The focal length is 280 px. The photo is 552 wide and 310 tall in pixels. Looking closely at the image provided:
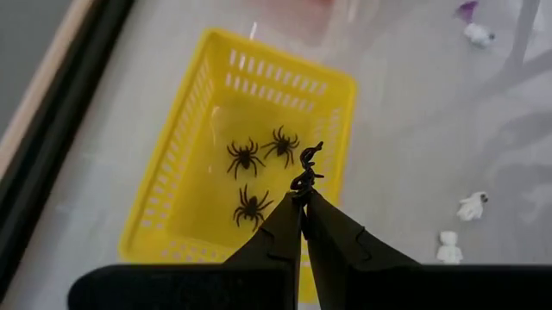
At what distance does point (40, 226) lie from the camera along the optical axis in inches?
7.23

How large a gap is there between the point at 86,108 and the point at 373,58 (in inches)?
10.18

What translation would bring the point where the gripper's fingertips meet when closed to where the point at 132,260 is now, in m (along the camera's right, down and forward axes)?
(-0.085, 0.034, 0.032)

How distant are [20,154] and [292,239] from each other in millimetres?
206

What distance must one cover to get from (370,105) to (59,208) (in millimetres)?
264

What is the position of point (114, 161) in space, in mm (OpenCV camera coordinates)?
(-121, 3, 204)

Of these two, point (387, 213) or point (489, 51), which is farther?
point (489, 51)

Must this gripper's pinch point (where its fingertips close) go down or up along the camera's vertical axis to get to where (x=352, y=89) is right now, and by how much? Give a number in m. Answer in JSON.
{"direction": "up", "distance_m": 0.068}

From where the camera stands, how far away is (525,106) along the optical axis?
0.313 m

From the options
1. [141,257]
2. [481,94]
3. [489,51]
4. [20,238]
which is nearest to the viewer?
[141,257]

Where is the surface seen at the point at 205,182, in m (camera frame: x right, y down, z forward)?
(-0.055, 0.019, 0.210)

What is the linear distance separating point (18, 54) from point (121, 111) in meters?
0.080

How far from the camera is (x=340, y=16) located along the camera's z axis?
0.936 ft

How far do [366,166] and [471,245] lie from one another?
12.2 centimetres

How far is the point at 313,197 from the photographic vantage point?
10.1 cm

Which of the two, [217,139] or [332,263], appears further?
[217,139]

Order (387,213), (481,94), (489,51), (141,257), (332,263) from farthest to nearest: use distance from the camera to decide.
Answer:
(489,51) → (481,94) → (387,213) → (141,257) → (332,263)

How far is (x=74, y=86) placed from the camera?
0.658 feet

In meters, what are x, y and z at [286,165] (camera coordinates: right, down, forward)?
(0.007, 0.007, 0.227)

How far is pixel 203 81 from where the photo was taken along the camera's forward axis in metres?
0.197

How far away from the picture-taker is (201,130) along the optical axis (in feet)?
0.714

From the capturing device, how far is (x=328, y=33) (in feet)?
0.907

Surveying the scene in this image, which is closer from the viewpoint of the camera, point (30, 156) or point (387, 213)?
point (30, 156)

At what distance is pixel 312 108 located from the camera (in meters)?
0.232

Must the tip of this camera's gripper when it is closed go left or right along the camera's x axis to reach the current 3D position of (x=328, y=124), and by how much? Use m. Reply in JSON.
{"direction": "right", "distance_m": 0.028}

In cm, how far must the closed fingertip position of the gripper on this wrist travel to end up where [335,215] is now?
2.6

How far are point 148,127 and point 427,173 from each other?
0.813ft
